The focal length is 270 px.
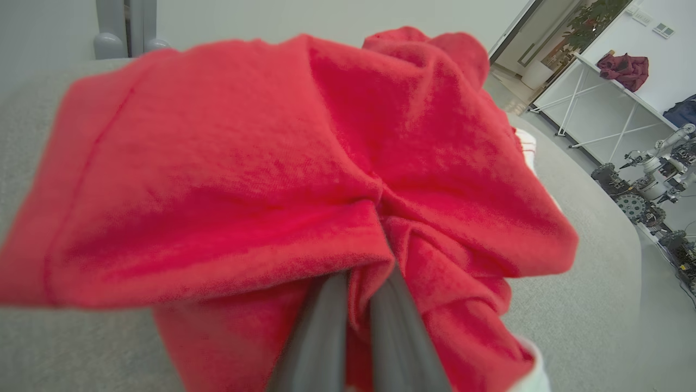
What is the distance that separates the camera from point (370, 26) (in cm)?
61.8

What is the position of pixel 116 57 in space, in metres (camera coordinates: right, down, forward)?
(-0.377, -0.224, 0.418)

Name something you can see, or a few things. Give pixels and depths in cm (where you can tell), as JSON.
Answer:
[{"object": "bunched-up bright red fabric garment", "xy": [261, 164]}, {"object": "big grey woven-fabric sofa cushion", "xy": [587, 283], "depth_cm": 30.5}]

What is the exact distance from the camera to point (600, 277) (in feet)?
1.084

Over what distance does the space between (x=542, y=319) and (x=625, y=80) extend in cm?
366.7

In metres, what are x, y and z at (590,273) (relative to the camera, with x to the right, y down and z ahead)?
(0.303, 0.098, 0.323)

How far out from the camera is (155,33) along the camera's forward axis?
431 millimetres

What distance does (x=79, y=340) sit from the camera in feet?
0.360

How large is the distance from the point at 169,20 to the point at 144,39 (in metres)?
0.052

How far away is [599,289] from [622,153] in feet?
11.523

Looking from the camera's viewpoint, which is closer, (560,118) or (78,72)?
(78,72)

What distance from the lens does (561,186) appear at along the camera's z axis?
1.600 ft

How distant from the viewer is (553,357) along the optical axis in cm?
20.6

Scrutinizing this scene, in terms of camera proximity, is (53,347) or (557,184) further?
(557,184)

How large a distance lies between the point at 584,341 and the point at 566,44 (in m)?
4.394

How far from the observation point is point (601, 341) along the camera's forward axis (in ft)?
0.824

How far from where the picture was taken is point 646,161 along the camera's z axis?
7.172ft

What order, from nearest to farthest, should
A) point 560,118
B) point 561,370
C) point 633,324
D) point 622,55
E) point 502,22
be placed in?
point 561,370
point 633,324
point 502,22
point 622,55
point 560,118
